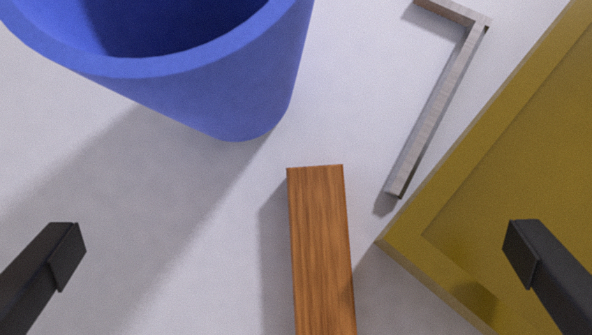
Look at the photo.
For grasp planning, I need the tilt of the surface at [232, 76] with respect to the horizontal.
~83 deg
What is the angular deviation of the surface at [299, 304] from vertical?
~88 deg
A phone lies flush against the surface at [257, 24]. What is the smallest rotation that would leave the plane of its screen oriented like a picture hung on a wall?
~90 deg
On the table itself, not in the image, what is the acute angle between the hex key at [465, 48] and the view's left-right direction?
~61 deg
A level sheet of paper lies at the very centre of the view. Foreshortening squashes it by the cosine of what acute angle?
~12 deg
